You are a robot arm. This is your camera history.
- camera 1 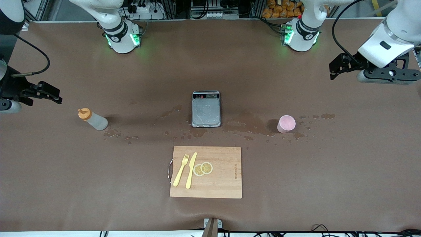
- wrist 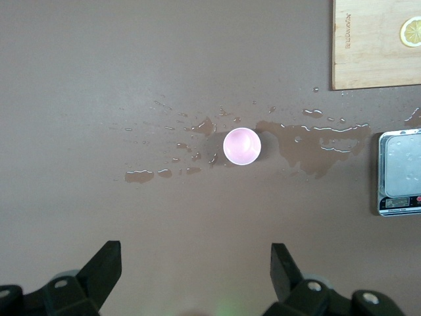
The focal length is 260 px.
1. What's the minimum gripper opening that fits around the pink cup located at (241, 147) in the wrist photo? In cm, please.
approximately 8.4 centimetres
